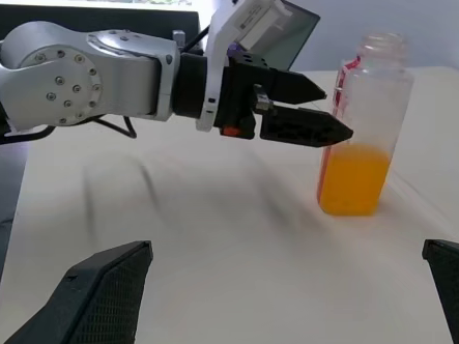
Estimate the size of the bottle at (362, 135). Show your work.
Actual size: about 15.7 cm
Endpoints: (341, 215), (391, 33)
Size in pixels = sqrt((391 - 341)^2 + (215 - 33)^2) = 189 px
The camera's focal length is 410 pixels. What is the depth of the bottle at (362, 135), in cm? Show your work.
Distance = focal length * actual size / size in pixels = 410 * 15.7 / 189 = 34.1 cm
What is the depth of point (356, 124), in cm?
32.4
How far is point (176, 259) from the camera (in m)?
0.32
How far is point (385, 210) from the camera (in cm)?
39.5
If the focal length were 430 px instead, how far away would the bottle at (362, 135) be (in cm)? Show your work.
Distance = focal length * actual size / size in pixels = 430 * 15.7 / 189 = 35.7 cm
